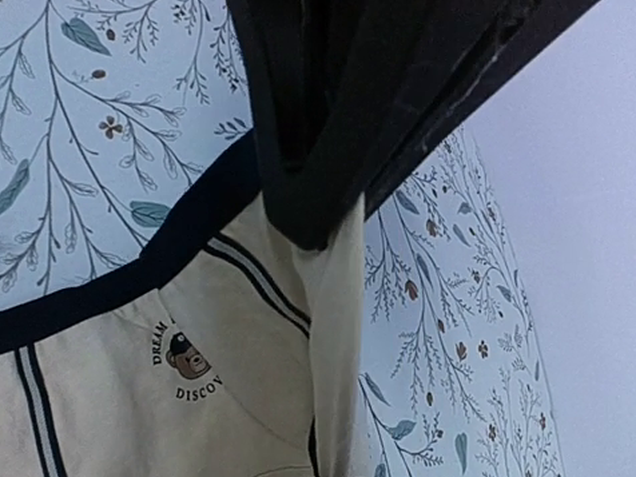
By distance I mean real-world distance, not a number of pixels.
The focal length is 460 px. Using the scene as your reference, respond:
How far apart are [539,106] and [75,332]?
1.657ft

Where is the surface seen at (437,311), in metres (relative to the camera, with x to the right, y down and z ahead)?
(0.093, 0.056, 0.341)

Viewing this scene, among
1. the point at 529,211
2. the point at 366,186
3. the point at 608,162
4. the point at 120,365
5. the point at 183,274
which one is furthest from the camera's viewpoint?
the point at 529,211

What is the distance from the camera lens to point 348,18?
90 millimetres

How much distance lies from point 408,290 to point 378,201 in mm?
245

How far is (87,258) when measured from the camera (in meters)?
0.176

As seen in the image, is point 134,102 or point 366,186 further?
point 134,102

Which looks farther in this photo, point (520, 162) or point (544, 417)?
point (520, 162)

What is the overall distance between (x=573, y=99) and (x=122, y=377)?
50.4cm

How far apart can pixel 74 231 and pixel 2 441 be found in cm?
9.1

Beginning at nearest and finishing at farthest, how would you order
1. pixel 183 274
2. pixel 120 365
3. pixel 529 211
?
1. pixel 120 365
2. pixel 183 274
3. pixel 529 211

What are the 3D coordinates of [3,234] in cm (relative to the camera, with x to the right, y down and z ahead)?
(-12.6, -0.3, 15.3)

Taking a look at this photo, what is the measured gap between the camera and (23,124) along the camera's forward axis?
0.563ft

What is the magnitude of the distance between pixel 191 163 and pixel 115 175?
0.045 metres

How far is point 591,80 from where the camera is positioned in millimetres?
423

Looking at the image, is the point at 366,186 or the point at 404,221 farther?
the point at 404,221

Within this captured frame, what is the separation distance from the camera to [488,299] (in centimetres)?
41.0

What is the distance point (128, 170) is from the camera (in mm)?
204

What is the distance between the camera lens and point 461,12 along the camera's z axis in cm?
5.1

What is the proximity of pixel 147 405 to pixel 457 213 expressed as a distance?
13.21 inches

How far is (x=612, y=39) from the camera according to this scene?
0.401 meters

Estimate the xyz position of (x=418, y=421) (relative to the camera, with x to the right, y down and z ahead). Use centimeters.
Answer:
(6.8, 12.3, 28.4)

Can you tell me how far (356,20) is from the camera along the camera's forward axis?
9.1 cm
